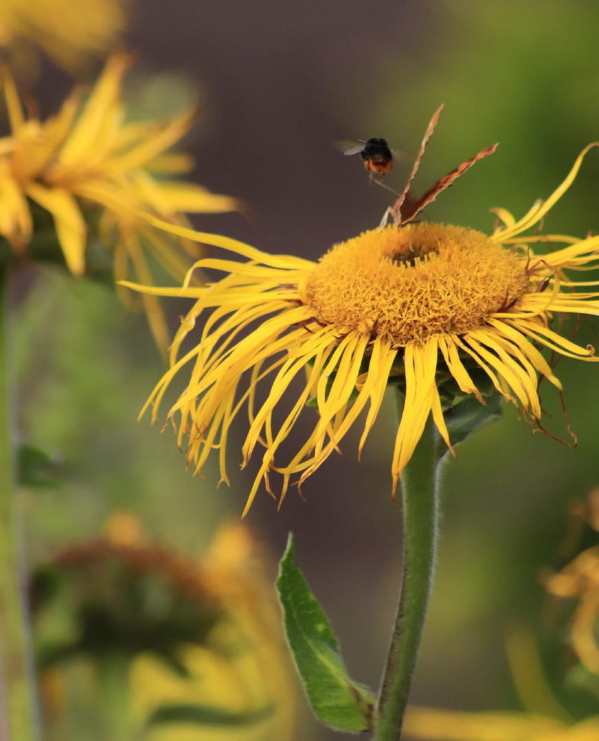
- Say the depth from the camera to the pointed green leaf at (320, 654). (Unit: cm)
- around 24.6 centimeters
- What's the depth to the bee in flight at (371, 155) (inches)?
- around 10.4 inches
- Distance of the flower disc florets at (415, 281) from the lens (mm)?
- around 240 millimeters
